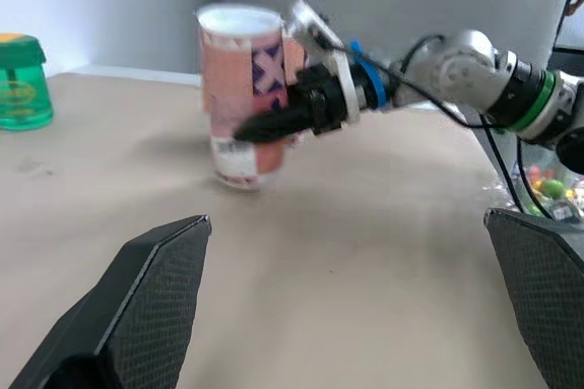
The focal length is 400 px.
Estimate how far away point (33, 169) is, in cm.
41.4
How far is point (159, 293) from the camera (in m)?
0.072
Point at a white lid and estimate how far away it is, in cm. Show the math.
Pixel: (224, 19)
Opposite edges: (199, 20), (281, 20)
Size in the image = 281 - 199 = 82 px
Real size ≈ 6.9 cm
Depth = focal length * real size / size in the image = 400 * 6.9 / 82 = 33.7 cm
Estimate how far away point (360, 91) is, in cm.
37.3
